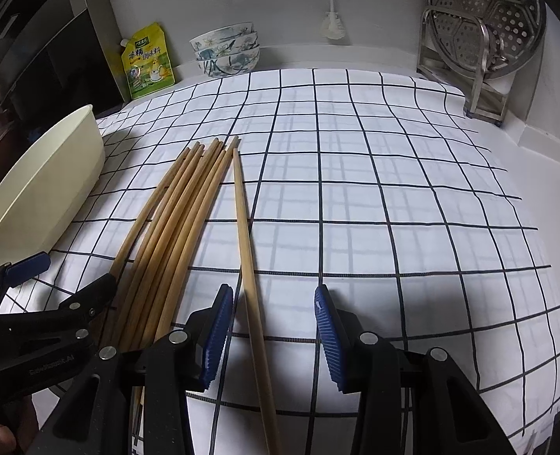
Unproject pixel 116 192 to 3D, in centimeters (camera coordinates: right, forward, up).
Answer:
(-17.3, 21.0, 3.9)

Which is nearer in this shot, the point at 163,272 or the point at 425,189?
the point at 163,272

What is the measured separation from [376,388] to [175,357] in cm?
6.2

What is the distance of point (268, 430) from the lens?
0.082 meters

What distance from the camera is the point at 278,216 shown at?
0.166m

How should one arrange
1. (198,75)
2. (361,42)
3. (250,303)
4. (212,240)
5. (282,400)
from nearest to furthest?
(282,400)
(250,303)
(212,240)
(361,42)
(198,75)

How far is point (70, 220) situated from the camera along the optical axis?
0.184 meters

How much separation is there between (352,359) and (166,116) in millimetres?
375

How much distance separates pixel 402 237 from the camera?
0.472 feet

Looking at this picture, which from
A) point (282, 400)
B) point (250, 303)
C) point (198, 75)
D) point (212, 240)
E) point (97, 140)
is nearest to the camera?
point (282, 400)

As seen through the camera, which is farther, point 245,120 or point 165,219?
point 245,120

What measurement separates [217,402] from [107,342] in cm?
8.7

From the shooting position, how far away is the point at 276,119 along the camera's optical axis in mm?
252

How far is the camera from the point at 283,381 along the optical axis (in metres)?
0.101

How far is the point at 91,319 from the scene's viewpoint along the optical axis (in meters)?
0.100

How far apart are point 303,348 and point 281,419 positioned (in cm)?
4.0

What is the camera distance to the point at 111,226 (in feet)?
0.590

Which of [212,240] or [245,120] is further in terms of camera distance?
[245,120]

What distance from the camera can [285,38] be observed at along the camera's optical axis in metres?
0.383

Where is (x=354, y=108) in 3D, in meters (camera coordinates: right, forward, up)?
(0.090, 0.256, 0.145)

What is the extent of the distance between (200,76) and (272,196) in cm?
44.9

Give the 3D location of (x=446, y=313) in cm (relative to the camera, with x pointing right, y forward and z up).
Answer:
(9.8, 10.8, -4.8)

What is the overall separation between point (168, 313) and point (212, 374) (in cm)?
7.0
